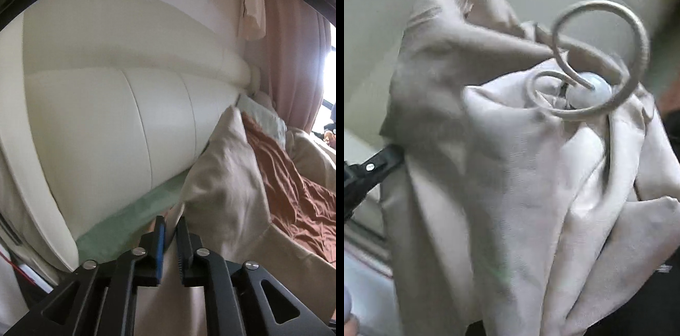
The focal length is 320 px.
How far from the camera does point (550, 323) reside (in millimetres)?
78

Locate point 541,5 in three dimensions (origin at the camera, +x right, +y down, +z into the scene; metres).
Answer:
(0.048, -0.297, 0.530)

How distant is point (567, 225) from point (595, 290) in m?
0.021

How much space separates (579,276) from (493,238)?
0.027m

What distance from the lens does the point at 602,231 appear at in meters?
0.088

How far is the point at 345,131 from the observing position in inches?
22.38

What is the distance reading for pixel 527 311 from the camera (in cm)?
7.3

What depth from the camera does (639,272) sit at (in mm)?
87

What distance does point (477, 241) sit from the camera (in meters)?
0.080

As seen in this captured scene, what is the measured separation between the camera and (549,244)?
81 mm

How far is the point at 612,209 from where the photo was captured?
9.0cm

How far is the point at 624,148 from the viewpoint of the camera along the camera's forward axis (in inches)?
3.94

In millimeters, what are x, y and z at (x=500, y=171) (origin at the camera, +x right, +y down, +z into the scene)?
(-3, 1, 80)

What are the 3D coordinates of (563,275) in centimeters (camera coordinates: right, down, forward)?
(1.4, 2.9, 8.3)
